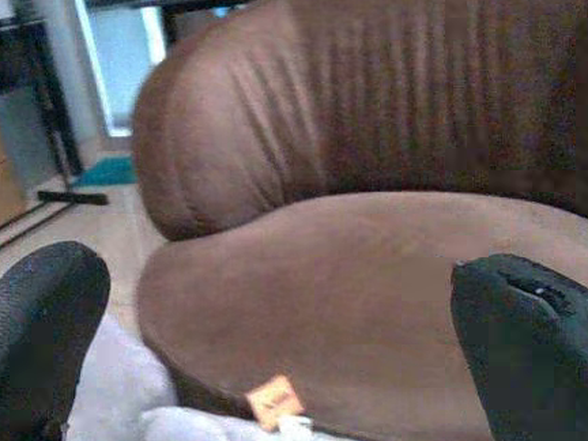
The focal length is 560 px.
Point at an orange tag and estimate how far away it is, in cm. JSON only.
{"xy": [274, 399], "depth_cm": 56.9}
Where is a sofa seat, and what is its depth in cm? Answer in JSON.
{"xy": [325, 293], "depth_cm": 64.9}
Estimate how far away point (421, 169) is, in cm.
92.6
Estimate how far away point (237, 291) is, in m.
0.70
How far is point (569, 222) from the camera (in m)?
0.78
